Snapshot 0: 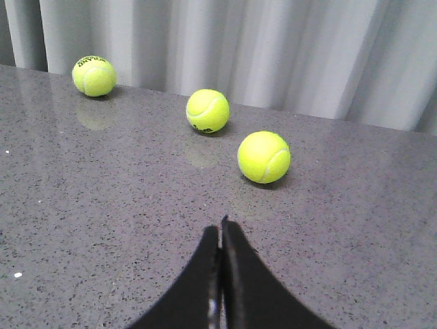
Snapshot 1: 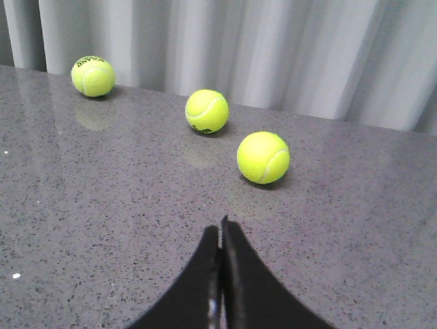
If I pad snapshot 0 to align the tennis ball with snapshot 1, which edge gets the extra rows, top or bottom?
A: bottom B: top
A: bottom
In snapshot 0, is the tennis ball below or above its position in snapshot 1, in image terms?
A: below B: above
A: below
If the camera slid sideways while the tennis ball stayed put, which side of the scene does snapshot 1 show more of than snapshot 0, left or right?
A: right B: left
A: right
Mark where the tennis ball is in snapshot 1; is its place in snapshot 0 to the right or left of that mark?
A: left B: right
B: right
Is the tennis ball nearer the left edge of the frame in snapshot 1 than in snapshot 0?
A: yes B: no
A: yes
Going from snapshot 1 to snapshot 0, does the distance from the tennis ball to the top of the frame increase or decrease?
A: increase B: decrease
A: increase
